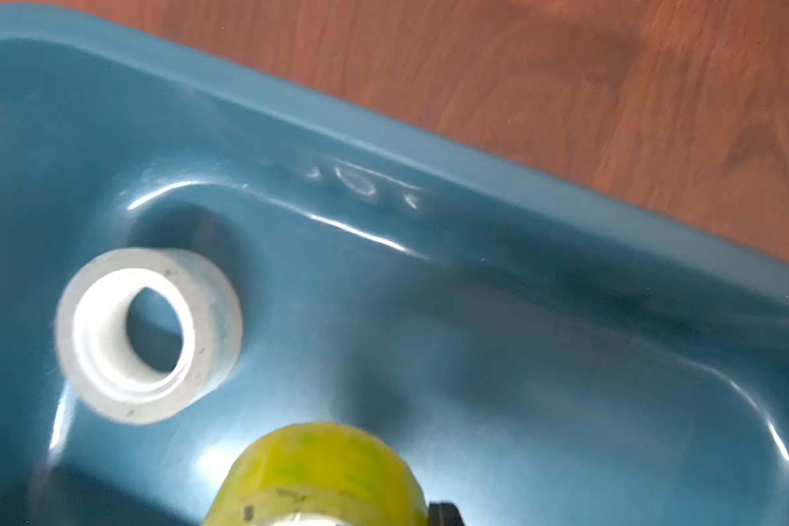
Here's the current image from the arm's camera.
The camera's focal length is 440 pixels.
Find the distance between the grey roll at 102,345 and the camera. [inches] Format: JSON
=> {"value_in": 5.1}
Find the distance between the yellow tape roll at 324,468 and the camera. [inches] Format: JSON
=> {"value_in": 3.3}
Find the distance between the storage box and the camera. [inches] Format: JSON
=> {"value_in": 5.1}
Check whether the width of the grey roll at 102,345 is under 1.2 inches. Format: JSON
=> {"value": false}
